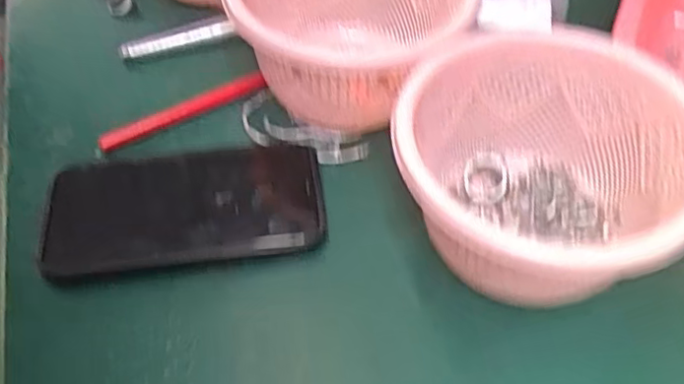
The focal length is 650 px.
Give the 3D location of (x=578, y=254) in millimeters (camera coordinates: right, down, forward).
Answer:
(98, 26, 268)

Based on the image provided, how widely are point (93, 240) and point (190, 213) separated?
0.182 ft

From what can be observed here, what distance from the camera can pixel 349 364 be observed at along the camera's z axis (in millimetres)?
330

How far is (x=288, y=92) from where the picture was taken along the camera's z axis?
385mm

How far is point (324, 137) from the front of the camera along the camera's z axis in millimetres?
423

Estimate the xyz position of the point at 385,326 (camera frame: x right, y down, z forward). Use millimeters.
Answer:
(23, 71, 340)

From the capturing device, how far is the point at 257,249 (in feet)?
1.182

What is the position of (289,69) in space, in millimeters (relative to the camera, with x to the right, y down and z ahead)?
(-28, -66, 349)

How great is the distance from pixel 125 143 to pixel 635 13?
326 millimetres

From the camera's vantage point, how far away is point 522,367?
12.96 inches

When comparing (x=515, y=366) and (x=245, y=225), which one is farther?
(x=245, y=225)

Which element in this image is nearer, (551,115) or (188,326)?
(188,326)

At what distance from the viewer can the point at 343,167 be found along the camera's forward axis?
0.411 meters

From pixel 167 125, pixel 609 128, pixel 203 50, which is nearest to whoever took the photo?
pixel 609 128

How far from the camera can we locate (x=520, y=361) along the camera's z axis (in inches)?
13.03

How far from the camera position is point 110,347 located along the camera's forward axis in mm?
330

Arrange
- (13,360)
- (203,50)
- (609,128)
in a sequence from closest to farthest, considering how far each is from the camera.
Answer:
(13,360) → (609,128) → (203,50)

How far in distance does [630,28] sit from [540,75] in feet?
0.231

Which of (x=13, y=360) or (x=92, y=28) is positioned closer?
(x=13, y=360)

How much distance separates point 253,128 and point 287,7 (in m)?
0.089

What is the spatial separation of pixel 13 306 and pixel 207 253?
0.103 metres

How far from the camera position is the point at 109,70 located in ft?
1.544

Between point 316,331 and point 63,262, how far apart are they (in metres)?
0.144
